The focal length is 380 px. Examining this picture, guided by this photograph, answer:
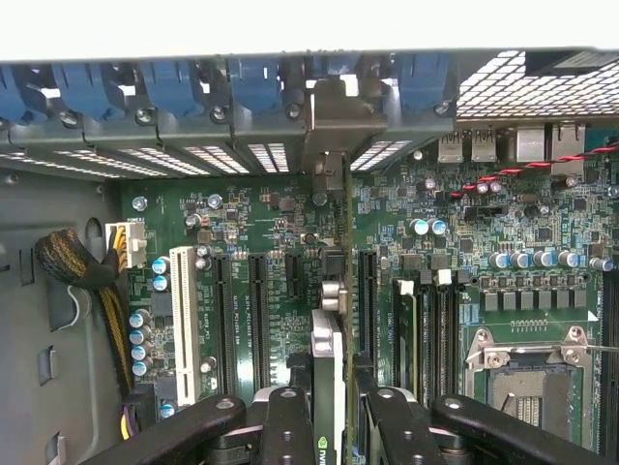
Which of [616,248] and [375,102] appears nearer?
[375,102]

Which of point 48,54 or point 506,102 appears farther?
point 506,102

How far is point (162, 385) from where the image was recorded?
0.705ft

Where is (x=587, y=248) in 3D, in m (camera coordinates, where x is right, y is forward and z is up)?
(0.162, 0.219, -0.006)

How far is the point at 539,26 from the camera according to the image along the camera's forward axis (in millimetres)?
63

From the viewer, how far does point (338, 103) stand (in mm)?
104

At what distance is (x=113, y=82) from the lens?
0.308 feet

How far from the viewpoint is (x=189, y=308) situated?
204mm

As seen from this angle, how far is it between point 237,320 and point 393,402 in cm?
13.1

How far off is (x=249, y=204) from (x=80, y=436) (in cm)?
14.0

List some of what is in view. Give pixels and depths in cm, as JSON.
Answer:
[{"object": "gpu", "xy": [327, 357], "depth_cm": 13.7}, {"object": "green motherboard", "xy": [280, 242], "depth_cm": 21.5}]

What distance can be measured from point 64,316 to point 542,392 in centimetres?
25.8

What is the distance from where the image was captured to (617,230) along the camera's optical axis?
0.219 metres

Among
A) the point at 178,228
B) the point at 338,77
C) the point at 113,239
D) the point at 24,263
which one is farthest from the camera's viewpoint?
the point at 178,228

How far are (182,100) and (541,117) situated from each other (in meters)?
0.164

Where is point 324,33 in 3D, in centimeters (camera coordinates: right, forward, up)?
(0.3, 6.3, 3.4)

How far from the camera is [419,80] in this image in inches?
3.60

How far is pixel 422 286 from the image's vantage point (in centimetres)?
20.4
